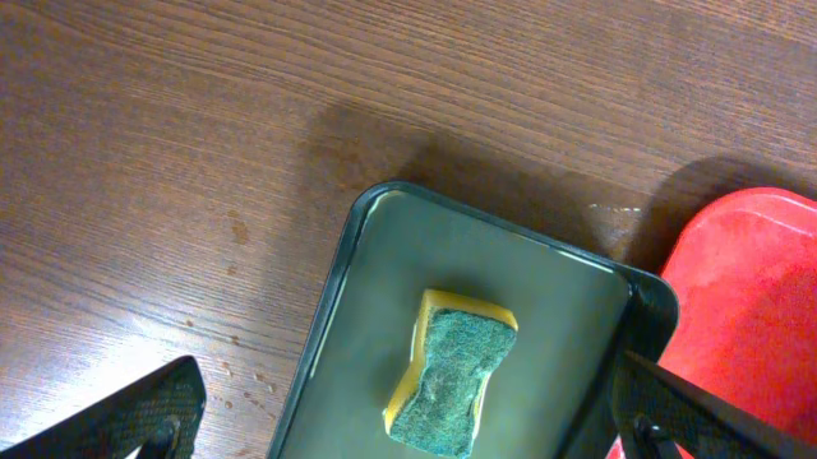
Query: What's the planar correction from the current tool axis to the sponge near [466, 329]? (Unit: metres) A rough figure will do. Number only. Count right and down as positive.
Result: [0.03, 0.08]
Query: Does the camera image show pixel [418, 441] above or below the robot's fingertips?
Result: Below
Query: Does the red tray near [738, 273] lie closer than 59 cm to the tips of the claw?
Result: Yes
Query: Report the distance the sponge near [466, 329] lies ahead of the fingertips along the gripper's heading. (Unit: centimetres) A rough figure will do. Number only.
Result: 11
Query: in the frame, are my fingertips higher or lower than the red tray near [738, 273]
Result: Lower
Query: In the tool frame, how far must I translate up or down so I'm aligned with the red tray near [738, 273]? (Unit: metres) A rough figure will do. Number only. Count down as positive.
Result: 0.07
